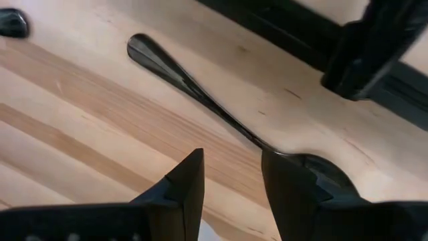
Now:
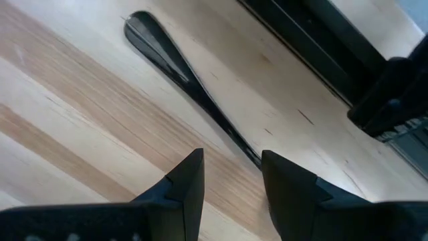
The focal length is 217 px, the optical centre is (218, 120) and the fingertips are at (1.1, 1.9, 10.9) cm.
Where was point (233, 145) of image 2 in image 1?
[234, 131]
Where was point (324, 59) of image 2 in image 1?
[289, 39]
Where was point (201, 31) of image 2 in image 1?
[187, 38]
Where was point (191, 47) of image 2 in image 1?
[181, 53]
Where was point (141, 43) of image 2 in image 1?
[142, 59]
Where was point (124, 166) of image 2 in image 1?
[148, 163]
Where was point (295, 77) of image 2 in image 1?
[274, 59]
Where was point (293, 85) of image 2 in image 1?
[275, 67]
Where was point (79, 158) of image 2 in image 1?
[113, 161]
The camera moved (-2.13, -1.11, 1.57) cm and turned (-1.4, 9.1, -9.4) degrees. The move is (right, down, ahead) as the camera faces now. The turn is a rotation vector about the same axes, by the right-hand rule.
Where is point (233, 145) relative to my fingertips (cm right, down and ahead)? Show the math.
Same point in image 1: (234, 131)
Lens distortion: small
With the camera's turn undone = (234, 131) rotated by (1.4, -9.1, 9.4) degrees = (198, 125)
Parallax in x = 198 - 233 = -35 px
Pixels from centre = 198 - 218 = -20 px
Depth = (focal length * move right - pixels from centre * move ahead) / parallax = (217 * (-2.13) - (-20) * 1.57) / (-35) = (-462.21 - (-31.4)) / (-35) = -430.81 / (-35) = 12.3 cm
Right of the camera = (x - centre x) * depth / focal length = (233 - 218) * 12.3 / 217 = 0.9 cm
Down from the camera = (y - centre y) * depth / focal length = (145 - 120) * 12.3 / 217 = 1.4 cm
From the fingertips = (right, down, depth) - fingertips = (0.9, 1.4, 12.3) - (1.1, 1.9, 10.9) = (-0.2, -0.5, 1.4) cm
Would closing now pinch that exact spot? maybe
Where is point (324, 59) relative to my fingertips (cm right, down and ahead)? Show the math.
Same point in image 1: (289, 39)
Lens distortion: small
With the camera's turn undone = (289, 39) rotated by (1.4, -9.1, 9.4) degrees = (265, 46)
Parallax in x = 265 - 324 = -59 px
Pixels from centre = 265 - 218 = 47 px
Depth = (focal length * move right - pixels from centre * move ahead) / parallax = (217 * (-2.13) - 47 * 1.57) / (-59) = (-462.21 - 73.79) / (-59) = -536 / (-59) = 9.1 cm
Right of the camera = (x - centre x) * depth / focal length = (324 - 218) * 9.1 / 217 = 4.4 cm
Down from the camera = (y - centre y) * depth / focal length = (59 - 120) * 9.1 / 217 = -2.6 cm
From the fingertips = (right, down, depth) - fingertips = (4.4, -2.6, 9.1) - (1.1, 1.9, 10.9) = (3.3, -4.5, -1.8) cm
Would closing now pinch that exact spot? no
